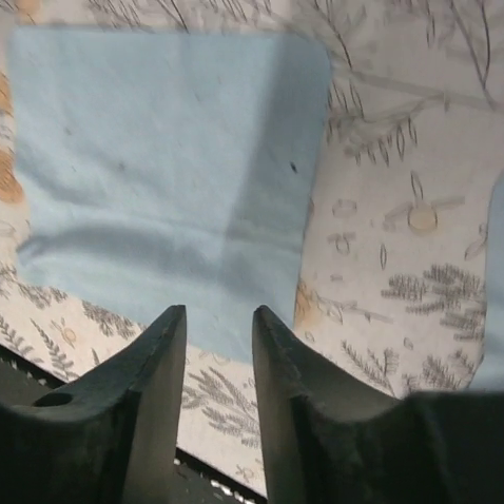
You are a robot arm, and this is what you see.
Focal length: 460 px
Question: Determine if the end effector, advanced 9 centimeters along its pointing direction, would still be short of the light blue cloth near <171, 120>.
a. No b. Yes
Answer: a

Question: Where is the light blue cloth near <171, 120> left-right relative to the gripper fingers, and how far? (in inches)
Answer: left by 0.7 inches

